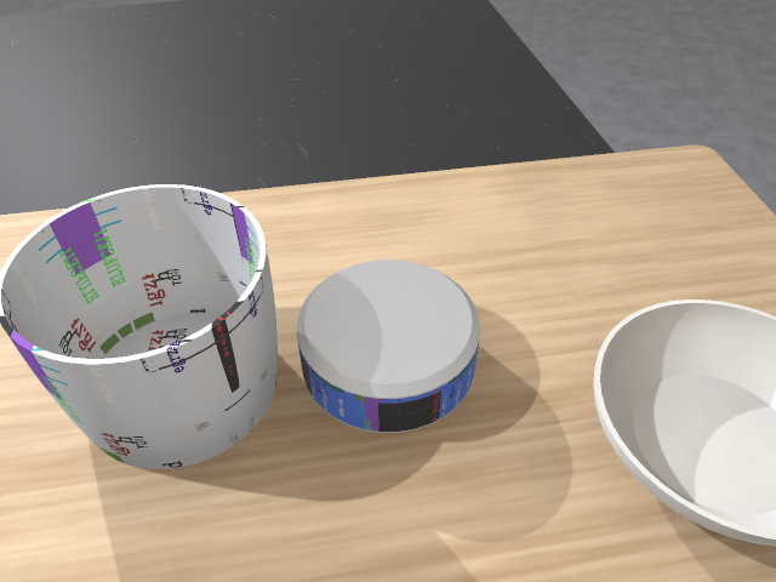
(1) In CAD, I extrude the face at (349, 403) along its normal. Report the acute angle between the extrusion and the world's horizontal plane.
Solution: Around 0°.
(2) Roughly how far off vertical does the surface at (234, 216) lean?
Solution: Around 0°.
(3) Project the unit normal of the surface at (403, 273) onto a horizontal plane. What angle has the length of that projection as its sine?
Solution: Around 0°.
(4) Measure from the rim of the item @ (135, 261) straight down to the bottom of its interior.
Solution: Around 7.7 cm.
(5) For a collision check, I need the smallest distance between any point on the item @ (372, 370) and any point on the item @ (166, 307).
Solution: Around 0.9 cm.
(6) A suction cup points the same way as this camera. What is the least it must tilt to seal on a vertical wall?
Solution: Around 45°.
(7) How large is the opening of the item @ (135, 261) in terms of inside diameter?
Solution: Around 9.8 cm.
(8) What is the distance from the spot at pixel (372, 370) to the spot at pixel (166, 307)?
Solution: Around 12.7 cm.
